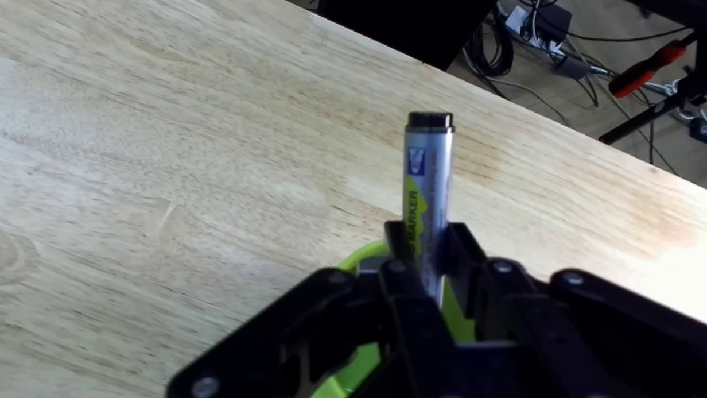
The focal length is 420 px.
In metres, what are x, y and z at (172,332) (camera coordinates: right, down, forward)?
(-0.109, 0.081, 0.253)

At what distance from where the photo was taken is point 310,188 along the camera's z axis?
0.987 feet

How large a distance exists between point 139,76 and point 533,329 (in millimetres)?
301

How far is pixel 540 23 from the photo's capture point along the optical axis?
1299 mm

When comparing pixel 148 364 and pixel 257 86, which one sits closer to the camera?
pixel 148 364

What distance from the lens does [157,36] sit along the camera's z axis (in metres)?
0.309

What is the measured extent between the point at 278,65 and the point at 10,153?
0.603ft

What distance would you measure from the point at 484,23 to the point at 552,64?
25.2cm

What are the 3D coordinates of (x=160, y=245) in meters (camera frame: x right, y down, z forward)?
(-0.122, 0.029, 0.266)

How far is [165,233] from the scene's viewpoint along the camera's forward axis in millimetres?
269

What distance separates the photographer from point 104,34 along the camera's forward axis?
0.300m

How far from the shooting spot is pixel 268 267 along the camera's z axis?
0.910 feet

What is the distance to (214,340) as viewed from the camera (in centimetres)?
25.7

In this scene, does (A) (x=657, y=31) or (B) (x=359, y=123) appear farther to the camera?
(A) (x=657, y=31)

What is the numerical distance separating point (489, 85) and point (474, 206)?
1024mm

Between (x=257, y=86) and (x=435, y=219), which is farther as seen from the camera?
(x=257, y=86)

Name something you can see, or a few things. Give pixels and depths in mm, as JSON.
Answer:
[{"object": "red handle", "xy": [648, 68], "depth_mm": 522}]

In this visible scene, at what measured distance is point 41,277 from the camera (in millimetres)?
245
